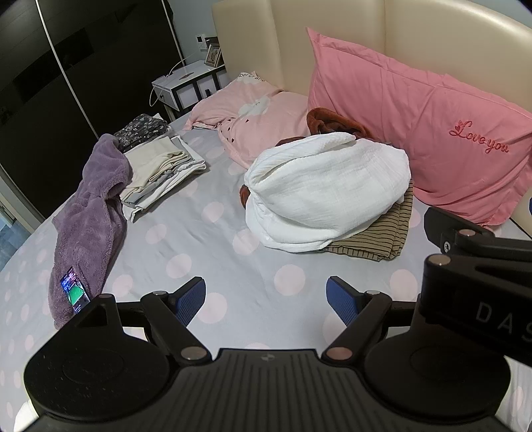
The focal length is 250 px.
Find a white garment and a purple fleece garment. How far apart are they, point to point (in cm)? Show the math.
White garment: at (328, 193), depth ≈ 44.9 cm
Purple fleece garment: at (90, 213), depth ≈ 61.7 cm
Difference in the image plane ≈ 65.3 cm
Depth difference = 61.7 - 44.9 = 16.8 cm
Straight-line distance = √(difference in the image plane² + depth difference²) = √(65.3² + 16.8²) = 67.4 cm
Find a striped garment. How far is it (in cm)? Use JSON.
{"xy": [379, 238], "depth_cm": 47.3}
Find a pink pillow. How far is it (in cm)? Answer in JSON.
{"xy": [432, 140], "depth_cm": 46.0}
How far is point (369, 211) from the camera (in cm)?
45.1
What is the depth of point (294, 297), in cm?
47.7
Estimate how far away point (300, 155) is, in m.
0.458
